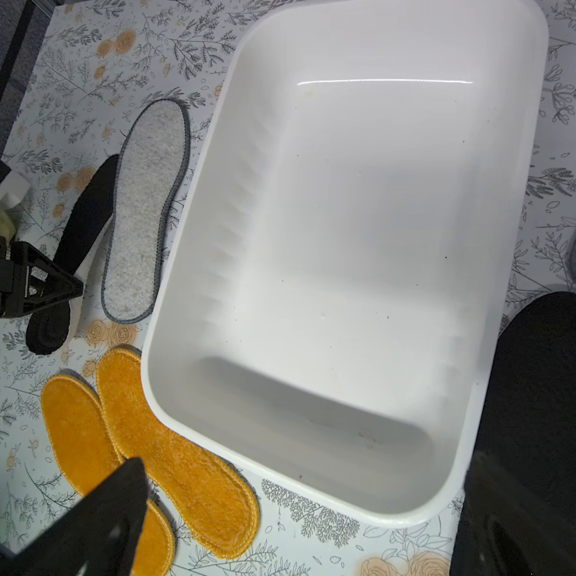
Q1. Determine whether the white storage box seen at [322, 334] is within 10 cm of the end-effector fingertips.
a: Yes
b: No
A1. b: No

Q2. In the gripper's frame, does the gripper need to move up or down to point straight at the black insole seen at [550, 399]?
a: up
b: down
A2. b: down

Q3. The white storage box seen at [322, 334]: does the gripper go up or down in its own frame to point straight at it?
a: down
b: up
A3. a: down

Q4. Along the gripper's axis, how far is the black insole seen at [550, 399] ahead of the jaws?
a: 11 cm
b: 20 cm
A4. a: 11 cm

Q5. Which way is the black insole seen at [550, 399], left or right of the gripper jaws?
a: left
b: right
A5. b: right

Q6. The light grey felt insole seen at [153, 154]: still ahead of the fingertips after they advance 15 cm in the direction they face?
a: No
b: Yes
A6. b: Yes

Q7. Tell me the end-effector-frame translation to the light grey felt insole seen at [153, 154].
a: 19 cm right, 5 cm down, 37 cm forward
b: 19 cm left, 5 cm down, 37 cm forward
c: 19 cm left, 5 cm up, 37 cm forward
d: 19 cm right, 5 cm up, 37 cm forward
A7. c: 19 cm left, 5 cm up, 37 cm forward

